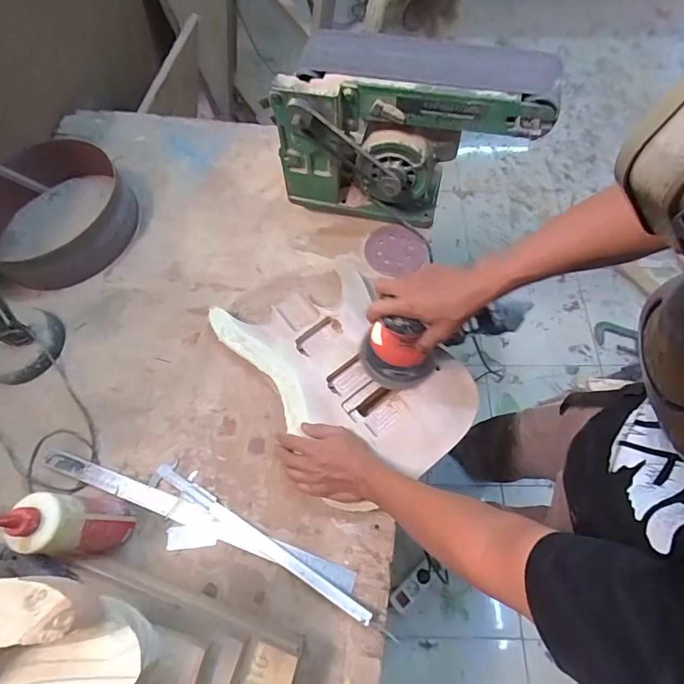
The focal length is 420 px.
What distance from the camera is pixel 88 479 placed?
671 millimetres

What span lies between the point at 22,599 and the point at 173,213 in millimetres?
751

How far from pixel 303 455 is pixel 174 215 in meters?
0.590

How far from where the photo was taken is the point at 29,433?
710mm

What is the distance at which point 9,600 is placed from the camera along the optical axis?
0.299 m

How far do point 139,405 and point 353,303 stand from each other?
16.12 inches

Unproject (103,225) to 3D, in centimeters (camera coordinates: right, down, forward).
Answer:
(-46.0, -22.4, 81.1)

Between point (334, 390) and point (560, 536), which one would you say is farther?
point (334, 390)

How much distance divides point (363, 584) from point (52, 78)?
1.426m

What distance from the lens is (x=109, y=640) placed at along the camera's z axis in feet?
1.068

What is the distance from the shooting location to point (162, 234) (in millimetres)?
867

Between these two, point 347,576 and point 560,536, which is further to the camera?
point 347,576

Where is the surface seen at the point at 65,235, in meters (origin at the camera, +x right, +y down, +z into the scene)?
(-0.557, -0.215, 0.849)

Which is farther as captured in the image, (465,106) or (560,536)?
(465,106)

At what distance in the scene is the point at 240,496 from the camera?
65.9cm

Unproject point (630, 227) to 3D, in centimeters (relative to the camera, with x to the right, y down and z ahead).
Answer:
(29.2, -11.6, 42.6)

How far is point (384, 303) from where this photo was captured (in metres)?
0.545

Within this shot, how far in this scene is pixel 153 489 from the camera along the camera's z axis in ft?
2.178

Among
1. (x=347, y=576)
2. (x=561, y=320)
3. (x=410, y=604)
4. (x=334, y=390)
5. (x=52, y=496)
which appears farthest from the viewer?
(x=561, y=320)

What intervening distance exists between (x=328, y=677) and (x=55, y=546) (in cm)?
38.5

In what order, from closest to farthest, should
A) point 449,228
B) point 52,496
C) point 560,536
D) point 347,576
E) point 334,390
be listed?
1. point 560,536
2. point 52,496
3. point 347,576
4. point 334,390
5. point 449,228

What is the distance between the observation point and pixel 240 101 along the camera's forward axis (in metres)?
1.887

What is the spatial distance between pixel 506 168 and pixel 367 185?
4.456 feet
